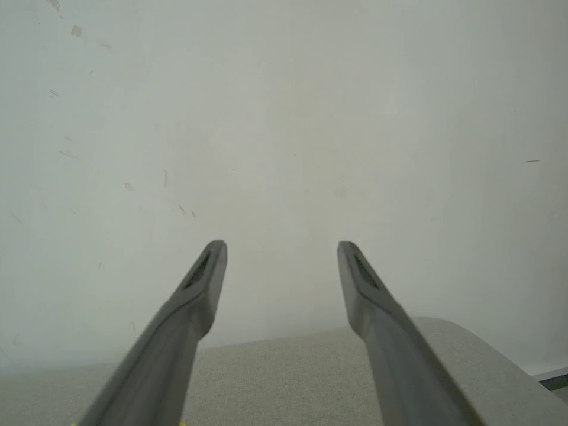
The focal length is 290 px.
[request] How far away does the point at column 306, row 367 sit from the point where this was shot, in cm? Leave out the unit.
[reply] 37.4
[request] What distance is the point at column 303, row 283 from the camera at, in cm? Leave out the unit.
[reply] 54.5
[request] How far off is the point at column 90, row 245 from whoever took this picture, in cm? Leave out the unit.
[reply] 49.5
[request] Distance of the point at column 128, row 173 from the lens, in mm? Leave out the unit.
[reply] 470
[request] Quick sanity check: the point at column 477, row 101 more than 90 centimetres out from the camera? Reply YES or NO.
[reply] NO
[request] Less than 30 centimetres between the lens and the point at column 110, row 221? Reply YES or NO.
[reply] NO
